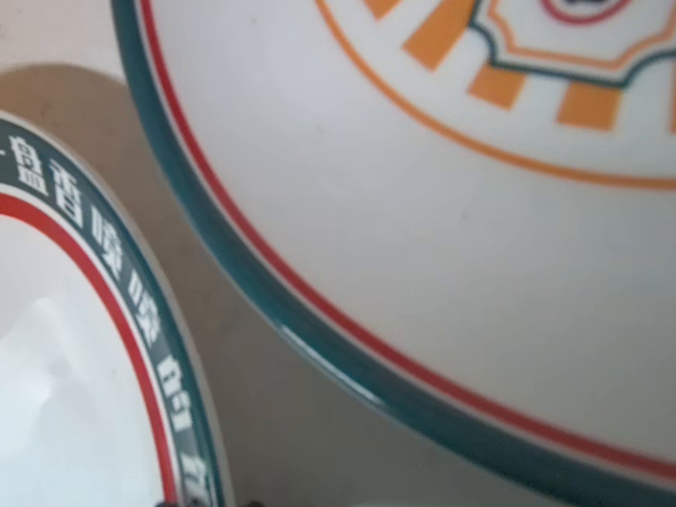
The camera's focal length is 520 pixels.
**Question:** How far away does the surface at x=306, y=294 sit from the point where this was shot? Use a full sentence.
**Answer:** From where the picture was taken, the surface at x=306, y=294 is about 3.2 inches away.

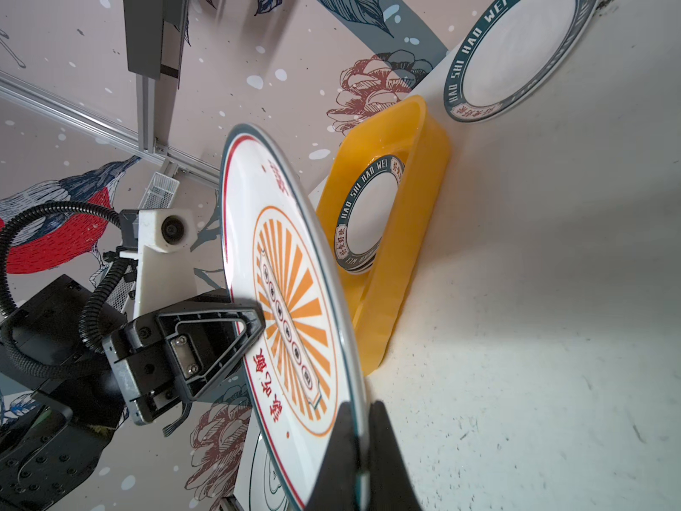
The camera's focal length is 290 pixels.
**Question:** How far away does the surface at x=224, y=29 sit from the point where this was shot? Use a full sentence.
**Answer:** From where the picture was taken, the surface at x=224, y=29 is about 20.1 inches away.

